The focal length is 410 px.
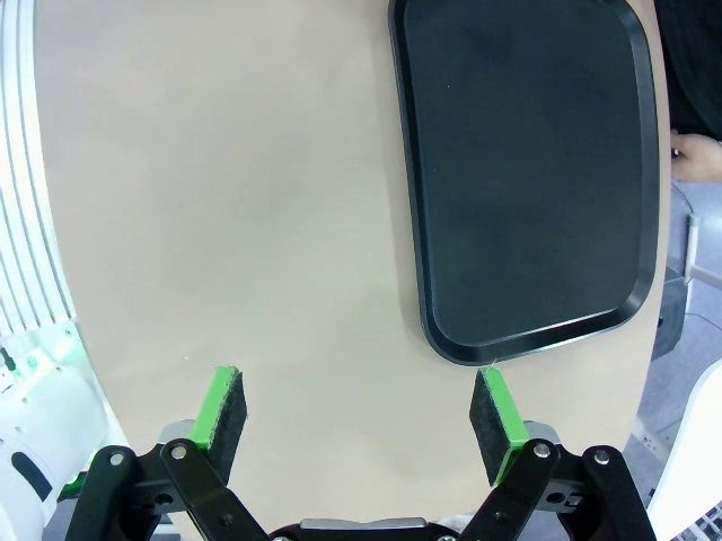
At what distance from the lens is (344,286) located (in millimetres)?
324

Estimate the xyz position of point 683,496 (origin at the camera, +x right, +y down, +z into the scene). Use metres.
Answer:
(0.704, 0.475, 0.598)

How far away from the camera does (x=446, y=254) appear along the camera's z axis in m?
0.325

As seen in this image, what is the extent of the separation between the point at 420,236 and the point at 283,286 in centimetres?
11.3

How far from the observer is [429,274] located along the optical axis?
1.069 ft

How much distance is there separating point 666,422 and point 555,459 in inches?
99.75

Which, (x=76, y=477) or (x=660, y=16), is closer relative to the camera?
(x=660, y=16)

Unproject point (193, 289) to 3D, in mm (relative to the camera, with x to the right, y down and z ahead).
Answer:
(-134, 7, 306)

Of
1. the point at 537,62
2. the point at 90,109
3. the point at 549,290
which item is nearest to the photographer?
the point at 90,109

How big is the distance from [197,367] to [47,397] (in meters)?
0.251

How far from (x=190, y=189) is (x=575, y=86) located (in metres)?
0.333

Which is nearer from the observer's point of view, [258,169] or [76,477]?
[258,169]

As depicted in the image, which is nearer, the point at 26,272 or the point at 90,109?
the point at 90,109

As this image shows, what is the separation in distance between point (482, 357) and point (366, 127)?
0.220 metres

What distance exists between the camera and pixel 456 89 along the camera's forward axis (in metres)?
0.286

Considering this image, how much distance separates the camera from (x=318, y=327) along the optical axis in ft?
1.088

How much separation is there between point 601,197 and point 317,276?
27.0 cm

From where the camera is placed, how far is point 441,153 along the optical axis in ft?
0.982

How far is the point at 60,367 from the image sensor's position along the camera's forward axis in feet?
1.382

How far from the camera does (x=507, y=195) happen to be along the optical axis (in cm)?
31.8

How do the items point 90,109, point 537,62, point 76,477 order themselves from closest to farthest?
point 90,109 < point 537,62 < point 76,477

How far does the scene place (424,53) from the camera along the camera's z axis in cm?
27.3

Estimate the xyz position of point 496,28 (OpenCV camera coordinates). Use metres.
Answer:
(0.109, -0.203, 0.273)
